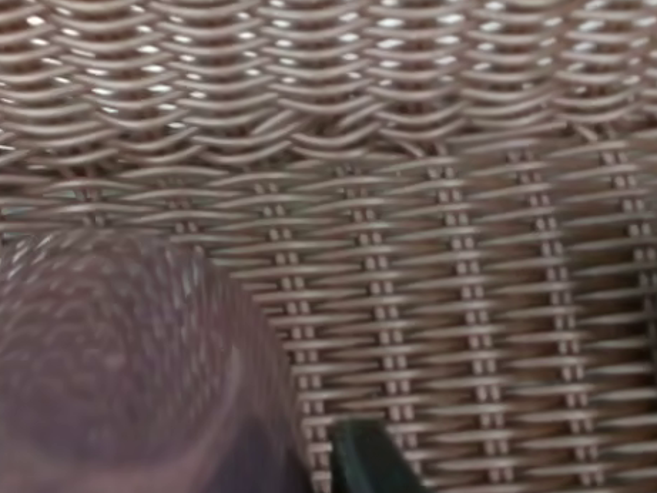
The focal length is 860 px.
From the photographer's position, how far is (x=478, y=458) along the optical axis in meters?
0.21

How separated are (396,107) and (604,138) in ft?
0.18

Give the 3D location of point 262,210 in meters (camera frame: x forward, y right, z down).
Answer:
(0.223, -0.017, -0.009)

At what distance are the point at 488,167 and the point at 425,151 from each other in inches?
0.66

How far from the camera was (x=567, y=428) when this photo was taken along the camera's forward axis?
8.50 inches

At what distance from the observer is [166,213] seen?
221 millimetres

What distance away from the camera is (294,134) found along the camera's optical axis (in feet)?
0.73

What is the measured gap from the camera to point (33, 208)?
0.22 m

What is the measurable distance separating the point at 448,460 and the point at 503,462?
1.3cm

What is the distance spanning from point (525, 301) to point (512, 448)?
36 millimetres

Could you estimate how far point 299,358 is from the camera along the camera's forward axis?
21.5 centimetres

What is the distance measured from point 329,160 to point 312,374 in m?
0.06

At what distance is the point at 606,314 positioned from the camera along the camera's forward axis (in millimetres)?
223

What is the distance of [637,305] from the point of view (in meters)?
0.23

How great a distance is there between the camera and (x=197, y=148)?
22.4 centimetres

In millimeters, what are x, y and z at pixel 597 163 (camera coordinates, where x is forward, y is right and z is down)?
(232, 70, -22)

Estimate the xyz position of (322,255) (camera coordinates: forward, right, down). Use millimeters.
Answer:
(222, -1, 2)
